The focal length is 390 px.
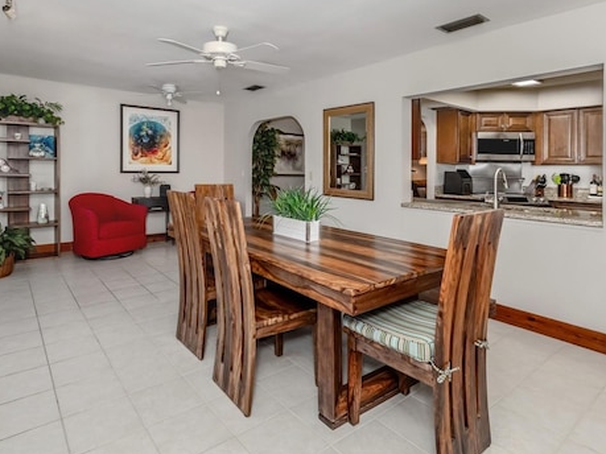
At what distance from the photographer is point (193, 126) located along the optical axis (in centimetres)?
654

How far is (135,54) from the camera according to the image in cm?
389

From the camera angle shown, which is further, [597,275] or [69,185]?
[69,185]

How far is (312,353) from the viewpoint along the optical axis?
2.76m

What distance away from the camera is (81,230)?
4.90 meters

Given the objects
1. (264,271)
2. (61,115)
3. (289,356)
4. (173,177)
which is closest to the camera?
(264,271)

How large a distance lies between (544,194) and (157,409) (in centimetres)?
564

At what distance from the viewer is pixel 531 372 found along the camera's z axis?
266 cm

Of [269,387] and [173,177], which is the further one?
[173,177]

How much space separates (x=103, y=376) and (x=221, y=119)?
5.39m

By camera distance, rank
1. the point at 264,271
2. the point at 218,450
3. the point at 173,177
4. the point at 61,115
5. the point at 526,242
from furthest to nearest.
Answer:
1. the point at 173,177
2. the point at 61,115
3. the point at 526,242
4. the point at 264,271
5. the point at 218,450

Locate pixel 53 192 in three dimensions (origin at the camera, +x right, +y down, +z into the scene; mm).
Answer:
(-3358, -471, 4939)

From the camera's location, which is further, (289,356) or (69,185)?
(69,185)

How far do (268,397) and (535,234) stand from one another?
250 cm

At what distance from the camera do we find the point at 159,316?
3223 millimetres

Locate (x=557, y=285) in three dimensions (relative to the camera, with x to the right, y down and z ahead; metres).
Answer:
(1.92, 0.44, 3.29)

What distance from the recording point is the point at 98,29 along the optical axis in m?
3.16

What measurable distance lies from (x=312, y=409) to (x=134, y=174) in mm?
5063

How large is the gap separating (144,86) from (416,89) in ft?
12.1

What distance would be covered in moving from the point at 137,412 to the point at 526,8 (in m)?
3.67

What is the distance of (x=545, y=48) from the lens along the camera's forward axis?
10.4 ft

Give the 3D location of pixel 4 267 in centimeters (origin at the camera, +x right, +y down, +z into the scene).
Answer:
(-331, 45, 406)

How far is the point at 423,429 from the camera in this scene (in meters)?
2.02
